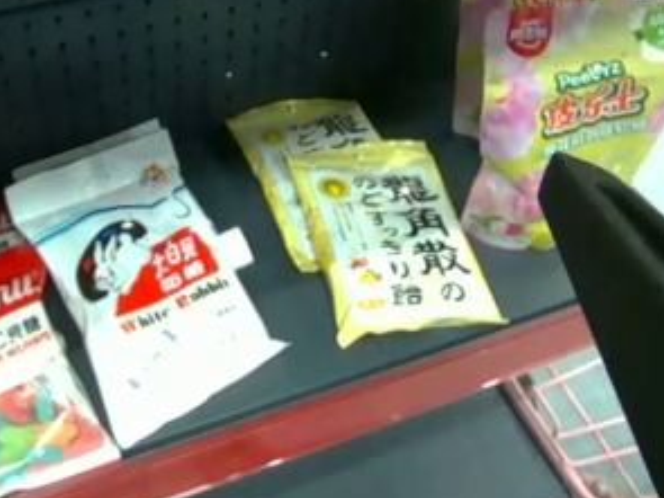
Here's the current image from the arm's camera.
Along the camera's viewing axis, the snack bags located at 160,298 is 20.5 in out.
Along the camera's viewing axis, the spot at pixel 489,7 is 25.9 in out.
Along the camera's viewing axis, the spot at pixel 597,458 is 38.3 in out.
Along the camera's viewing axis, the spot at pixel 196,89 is 25.4 in out.
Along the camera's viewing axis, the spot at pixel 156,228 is 21.5 in out.
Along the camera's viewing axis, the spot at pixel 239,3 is 23.7 in out.
